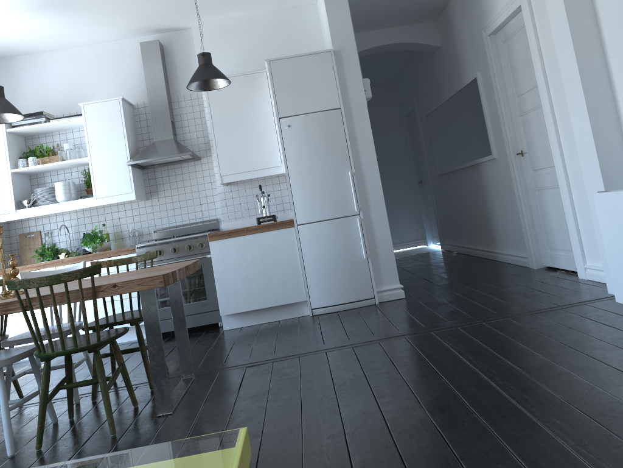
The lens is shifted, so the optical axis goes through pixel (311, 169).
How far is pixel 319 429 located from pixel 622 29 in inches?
118

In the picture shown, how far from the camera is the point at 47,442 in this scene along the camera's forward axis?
266cm

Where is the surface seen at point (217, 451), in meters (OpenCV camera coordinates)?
(-1.23, 3.69, 7.03)

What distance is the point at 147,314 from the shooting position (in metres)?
2.80

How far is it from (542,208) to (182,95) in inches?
150

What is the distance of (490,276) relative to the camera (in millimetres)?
5203

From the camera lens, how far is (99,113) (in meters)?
5.35

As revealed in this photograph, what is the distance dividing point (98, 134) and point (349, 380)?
372 centimetres

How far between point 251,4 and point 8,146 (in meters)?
2.81

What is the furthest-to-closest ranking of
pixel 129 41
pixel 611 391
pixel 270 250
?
pixel 129 41, pixel 270 250, pixel 611 391

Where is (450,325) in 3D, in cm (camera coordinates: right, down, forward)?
(92, 103, 356)

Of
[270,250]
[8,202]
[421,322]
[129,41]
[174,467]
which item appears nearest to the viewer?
[421,322]

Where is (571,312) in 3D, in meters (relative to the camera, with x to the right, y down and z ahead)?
(1.65, 0.90, 3.39)

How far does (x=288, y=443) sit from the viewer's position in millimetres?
2144

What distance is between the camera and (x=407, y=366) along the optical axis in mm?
2867

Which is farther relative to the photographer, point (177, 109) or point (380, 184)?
point (177, 109)

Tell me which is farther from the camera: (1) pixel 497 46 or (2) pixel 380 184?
(1) pixel 497 46

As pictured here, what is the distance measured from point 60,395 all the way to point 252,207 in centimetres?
253

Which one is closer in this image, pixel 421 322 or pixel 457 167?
pixel 421 322

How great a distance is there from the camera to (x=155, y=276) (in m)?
2.67

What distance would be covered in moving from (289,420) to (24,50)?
5.00 meters

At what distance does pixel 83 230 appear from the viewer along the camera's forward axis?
5.61 metres

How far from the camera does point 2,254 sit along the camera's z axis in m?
3.03
